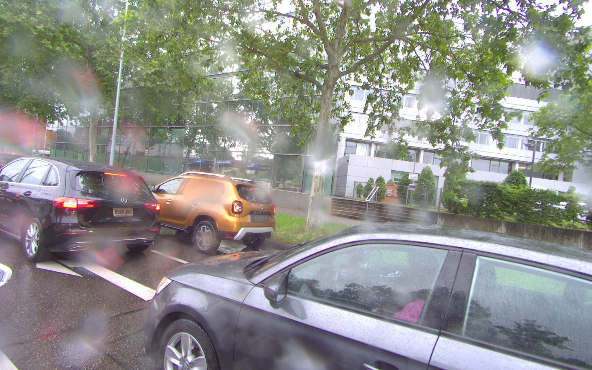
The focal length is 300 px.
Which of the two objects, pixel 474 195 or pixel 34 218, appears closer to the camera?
pixel 34 218

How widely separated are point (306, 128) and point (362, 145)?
108 feet

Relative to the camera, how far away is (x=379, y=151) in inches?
1784

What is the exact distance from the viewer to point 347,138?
43.7 m

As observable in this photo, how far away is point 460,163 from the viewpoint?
8.81 meters

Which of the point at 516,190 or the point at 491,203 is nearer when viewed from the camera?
the point at 491,203

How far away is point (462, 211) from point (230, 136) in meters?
23.0

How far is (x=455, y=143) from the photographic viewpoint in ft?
28.7

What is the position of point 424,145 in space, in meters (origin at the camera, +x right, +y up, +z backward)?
(18.57, 6.70, -44.38)

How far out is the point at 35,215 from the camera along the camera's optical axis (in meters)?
4.39

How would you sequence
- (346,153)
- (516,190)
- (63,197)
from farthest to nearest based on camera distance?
(346,153), (516,190), (63,197)

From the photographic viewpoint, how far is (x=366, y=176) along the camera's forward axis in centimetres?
3776

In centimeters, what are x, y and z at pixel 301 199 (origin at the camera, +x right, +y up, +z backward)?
(28, -39, -2057)

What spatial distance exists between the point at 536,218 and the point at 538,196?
40.2 inches

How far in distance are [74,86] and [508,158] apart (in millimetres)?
52241

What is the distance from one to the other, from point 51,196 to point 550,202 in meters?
17.9

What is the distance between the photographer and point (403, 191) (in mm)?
23121

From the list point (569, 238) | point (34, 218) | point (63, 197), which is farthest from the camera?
point (569, 238)

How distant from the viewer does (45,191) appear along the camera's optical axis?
4.60 metres

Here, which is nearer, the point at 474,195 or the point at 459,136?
the point at 459,136

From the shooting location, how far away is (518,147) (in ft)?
152

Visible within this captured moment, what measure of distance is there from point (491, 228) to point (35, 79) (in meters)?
27.0

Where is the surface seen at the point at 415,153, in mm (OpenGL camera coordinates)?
(17665, 5775, -45636)
